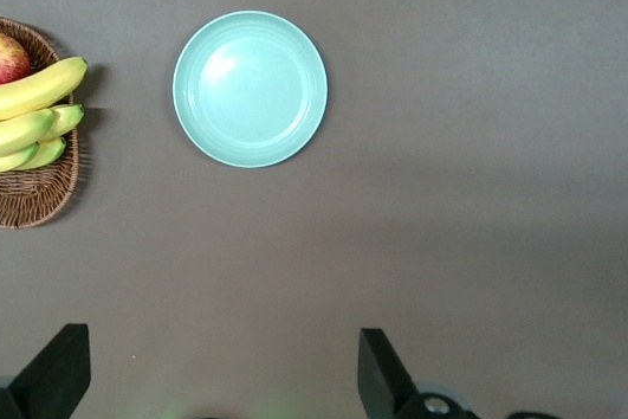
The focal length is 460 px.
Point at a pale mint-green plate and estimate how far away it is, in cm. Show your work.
Pixel: (251, 88)
Edges: (250, 11), (250, 167)
Size in pixels = 167 - 11 = 156 px
Actual size ≈ 19.8 cm
Depth = focal length * actual size / size in pixels = 460 * 19.8 / 156 = 58.4 cm
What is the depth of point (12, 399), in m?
0.110
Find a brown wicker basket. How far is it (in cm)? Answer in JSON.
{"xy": [19, 199], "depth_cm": 64.2}
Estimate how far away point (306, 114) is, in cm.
60.4
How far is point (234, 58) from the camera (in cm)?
60.0
